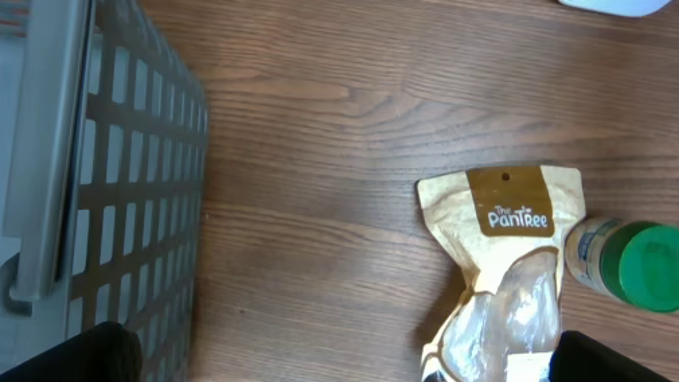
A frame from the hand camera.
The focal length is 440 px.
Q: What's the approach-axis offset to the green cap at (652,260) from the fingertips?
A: roughly 19.7 cm
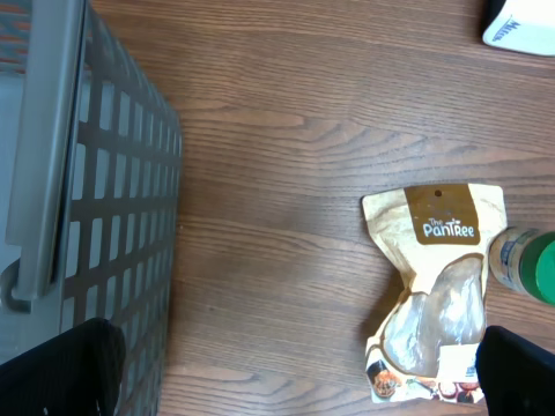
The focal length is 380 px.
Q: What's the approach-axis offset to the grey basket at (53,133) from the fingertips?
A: roughly 6.0 cm
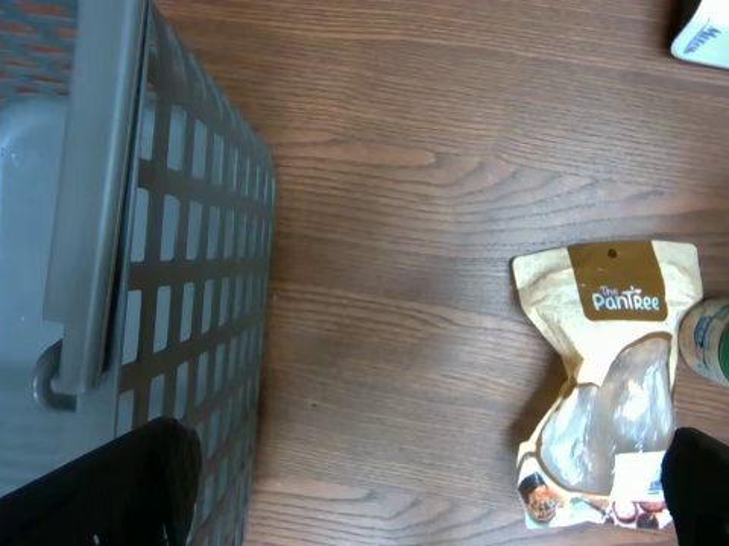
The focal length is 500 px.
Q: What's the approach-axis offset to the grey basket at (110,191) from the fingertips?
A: roughly 5.2 cm
